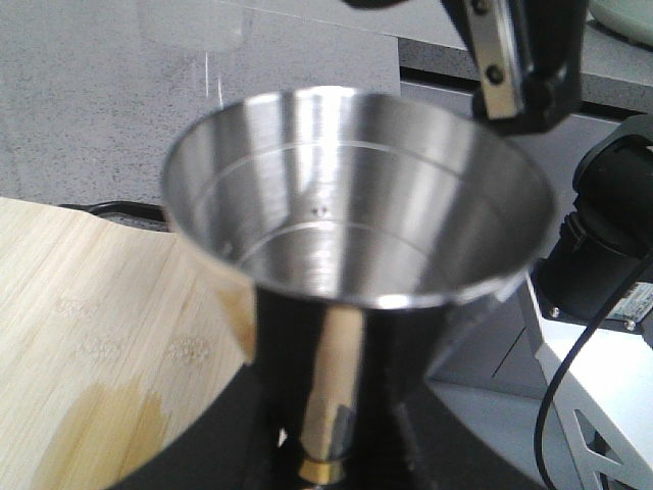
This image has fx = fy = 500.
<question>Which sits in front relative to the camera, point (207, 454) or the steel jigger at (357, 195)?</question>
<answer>point (207, 454)</answer>
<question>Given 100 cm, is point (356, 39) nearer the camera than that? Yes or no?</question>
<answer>yes</answer>
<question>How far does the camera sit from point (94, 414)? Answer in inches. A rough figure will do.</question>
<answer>8</answer>
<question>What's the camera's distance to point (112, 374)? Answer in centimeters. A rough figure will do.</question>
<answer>23</answer>
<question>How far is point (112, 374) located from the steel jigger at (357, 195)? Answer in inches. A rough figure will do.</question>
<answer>7</answer>
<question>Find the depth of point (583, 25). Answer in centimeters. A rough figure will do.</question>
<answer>11</answer>
